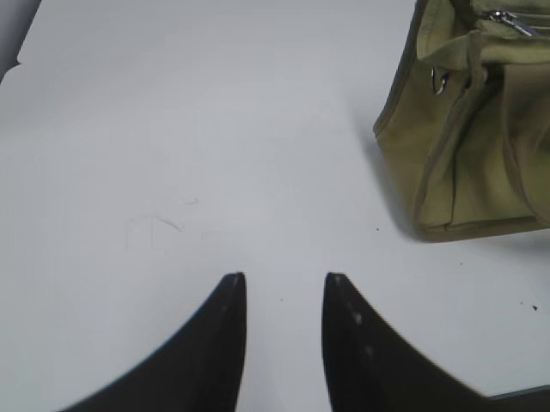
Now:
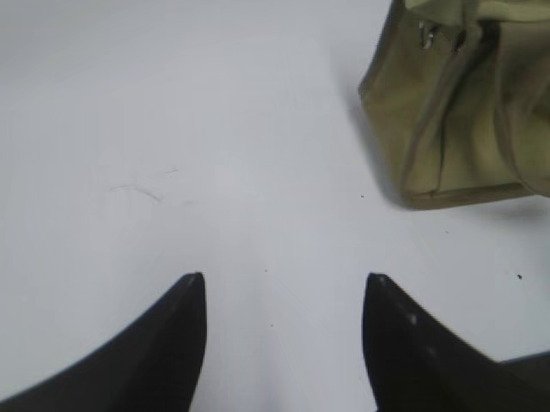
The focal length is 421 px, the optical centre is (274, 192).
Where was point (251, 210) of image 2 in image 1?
[270, 240]
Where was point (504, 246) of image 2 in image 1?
[520, 280]
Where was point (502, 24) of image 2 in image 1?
[506, 66]
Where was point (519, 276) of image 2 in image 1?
[534, 307]
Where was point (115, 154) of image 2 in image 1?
[143, 187]
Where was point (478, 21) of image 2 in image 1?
[482, 65]
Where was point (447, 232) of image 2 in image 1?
[462, 265]
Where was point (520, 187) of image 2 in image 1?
[534, 220]
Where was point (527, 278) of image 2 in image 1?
[541, 310]
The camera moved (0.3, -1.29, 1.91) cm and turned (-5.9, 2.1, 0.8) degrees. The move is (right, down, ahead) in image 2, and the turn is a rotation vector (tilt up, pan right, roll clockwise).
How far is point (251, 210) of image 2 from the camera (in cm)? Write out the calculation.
In image 1: (270, 240)
Lens distortion: small
Without the rotation = (270, 240) rotated by (5.9, -2.1, -0.8) degrees = (255, 197)
Shift in y = 197 - 210 = -13 px
Pixels from centre = 197 - 192 = 5 px
Depth = (focal length × move down - pixels from centre × move ahead) / shift = (421 × (-1.29) - 5 × 1.91) / (-13) = (-543.09 - 9.55) / (-13) = -552.64 / (-13) = 42.5 cm
